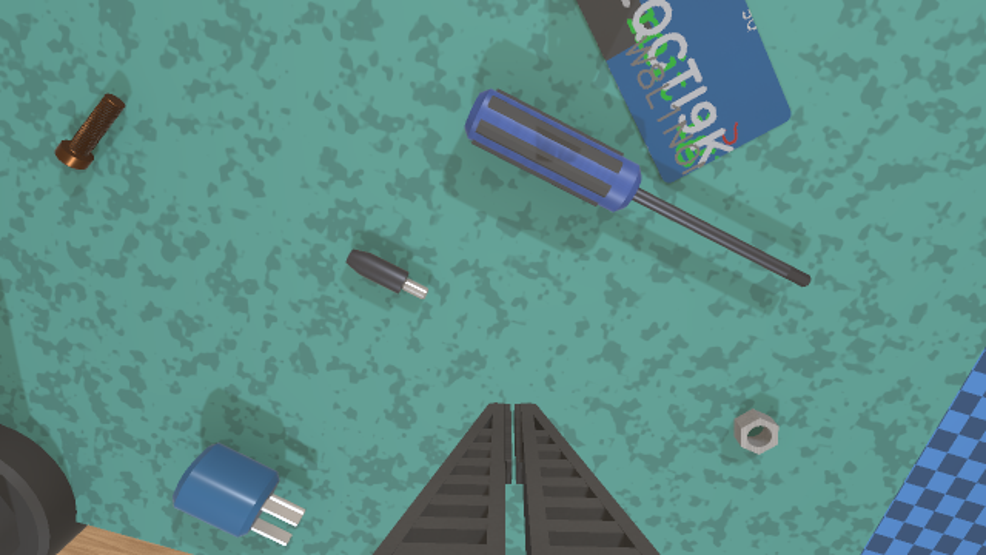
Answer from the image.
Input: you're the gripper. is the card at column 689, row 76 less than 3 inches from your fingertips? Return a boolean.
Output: False
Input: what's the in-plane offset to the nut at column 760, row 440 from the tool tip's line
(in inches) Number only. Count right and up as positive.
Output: [4.5, -2.1]
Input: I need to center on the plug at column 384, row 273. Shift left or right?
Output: left
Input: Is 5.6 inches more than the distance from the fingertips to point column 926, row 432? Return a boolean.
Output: False
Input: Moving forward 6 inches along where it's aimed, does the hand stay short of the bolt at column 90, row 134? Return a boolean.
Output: False
